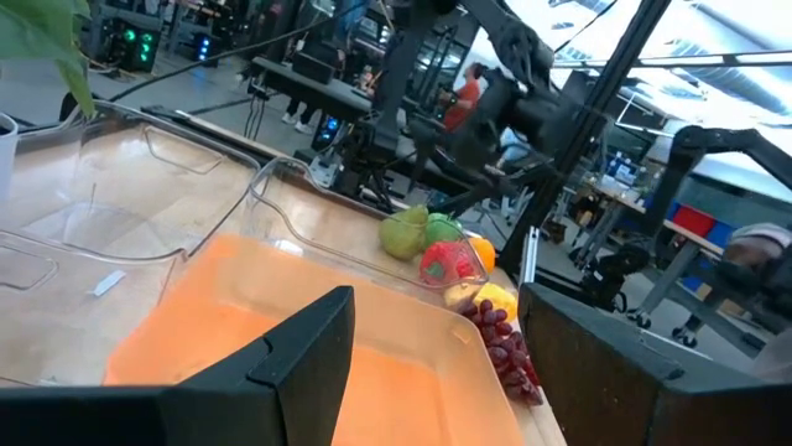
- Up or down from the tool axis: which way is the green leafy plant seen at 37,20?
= up
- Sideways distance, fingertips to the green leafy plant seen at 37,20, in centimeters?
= left: 22.3
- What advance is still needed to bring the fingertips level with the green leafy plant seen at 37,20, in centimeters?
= 16.3
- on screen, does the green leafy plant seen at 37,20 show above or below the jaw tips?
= above
